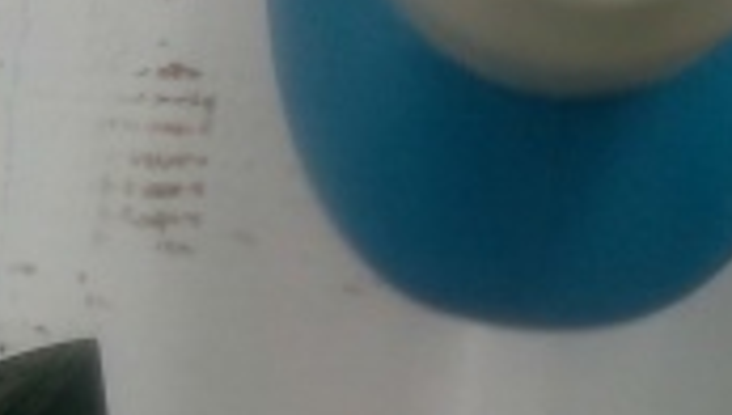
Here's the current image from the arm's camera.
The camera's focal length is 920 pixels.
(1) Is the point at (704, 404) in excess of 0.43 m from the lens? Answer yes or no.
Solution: no
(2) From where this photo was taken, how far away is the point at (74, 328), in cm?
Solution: 35.7 cm
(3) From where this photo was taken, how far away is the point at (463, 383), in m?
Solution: 0.336 m
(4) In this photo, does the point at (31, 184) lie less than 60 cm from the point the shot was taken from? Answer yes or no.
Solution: yes
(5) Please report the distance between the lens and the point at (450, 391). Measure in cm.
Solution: 33.6 cm
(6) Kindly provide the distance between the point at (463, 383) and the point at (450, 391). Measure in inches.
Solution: 0.2 in
